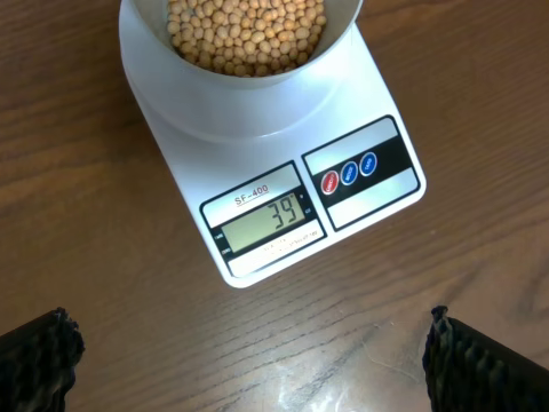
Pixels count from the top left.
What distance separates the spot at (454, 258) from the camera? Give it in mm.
around 273 millimetres

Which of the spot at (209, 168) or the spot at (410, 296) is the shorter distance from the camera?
the spot at (209, 168)

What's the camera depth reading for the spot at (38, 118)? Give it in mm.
around 243 millimetres

